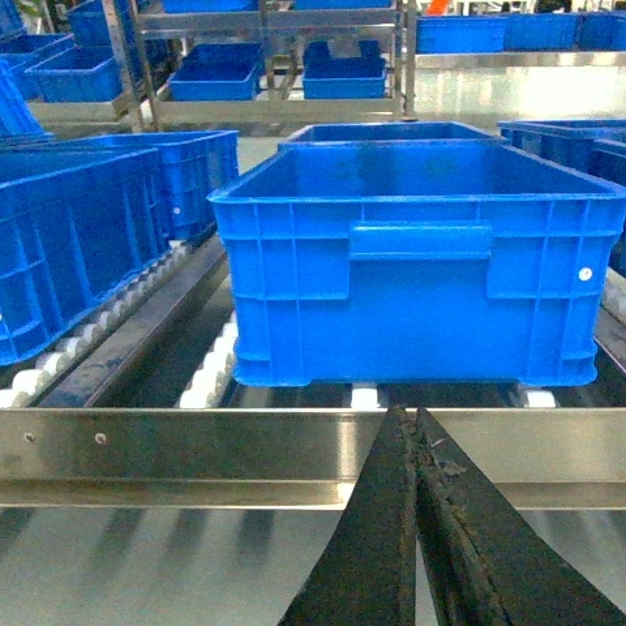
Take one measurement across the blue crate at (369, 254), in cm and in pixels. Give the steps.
Actual span ≈ 29.2 cm
Edge pixels: (229, 255), (609, 253)
Apparent span = √((609 - 229)² + (255 - 253)²) = 380 px
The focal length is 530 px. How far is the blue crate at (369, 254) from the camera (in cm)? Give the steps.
Distance = focal length · actual span / apparent span = 530 · 29.2 / 380 = 40.7 cm
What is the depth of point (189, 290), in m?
0.65
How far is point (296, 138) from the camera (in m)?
0.92
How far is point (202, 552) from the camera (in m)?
0.75
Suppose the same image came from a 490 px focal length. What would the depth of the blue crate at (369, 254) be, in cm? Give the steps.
Distance = focal length · actual span / apparent span = 490 · 29.2 / 380 = 37.7 cm
